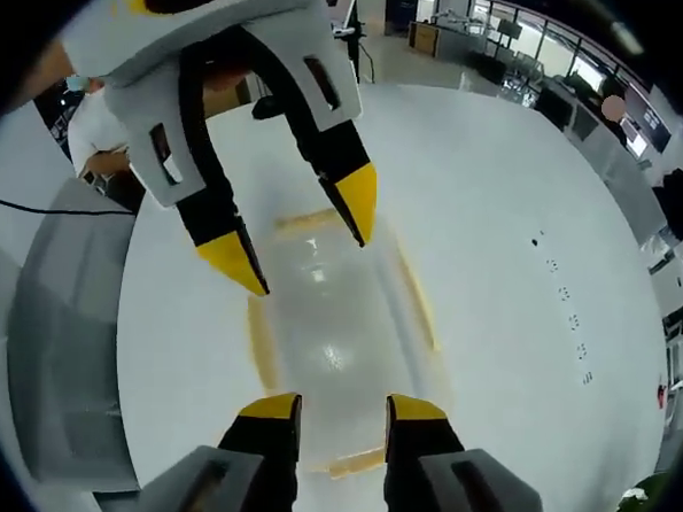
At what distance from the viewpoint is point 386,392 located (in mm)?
185

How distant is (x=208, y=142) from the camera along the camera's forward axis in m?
0.083

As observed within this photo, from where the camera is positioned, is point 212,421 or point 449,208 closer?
point 212,421

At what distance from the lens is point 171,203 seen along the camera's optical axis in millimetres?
82

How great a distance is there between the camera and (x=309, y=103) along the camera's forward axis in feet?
0.271

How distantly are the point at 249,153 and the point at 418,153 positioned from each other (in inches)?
10.49

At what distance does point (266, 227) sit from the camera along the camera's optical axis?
27.3 cm

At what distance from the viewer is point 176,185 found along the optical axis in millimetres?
79

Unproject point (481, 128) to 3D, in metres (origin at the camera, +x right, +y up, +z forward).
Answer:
(0.295, 0.281, 0.401)

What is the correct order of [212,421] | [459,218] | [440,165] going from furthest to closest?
[440,165], [459,218], [212,421]

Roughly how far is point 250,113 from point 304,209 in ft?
1.097

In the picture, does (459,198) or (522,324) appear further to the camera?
(459,198)

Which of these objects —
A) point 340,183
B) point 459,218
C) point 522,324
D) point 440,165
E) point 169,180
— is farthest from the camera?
point 440,165

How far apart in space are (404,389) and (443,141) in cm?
38.2

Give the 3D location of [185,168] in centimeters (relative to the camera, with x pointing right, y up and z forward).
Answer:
(-6.1, 3.7, 7.7)

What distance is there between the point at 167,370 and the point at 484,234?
40.5 cm

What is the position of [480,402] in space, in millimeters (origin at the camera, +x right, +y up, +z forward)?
(135, -136, 173)

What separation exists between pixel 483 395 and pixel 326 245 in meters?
0.227

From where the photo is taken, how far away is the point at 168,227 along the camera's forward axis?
0.936 ft

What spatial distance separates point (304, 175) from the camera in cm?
31.4

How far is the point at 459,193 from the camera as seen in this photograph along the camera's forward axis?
0.976 feet

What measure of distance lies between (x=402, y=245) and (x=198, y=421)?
0.940 feet

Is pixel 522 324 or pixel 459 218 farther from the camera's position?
pixel 459 218
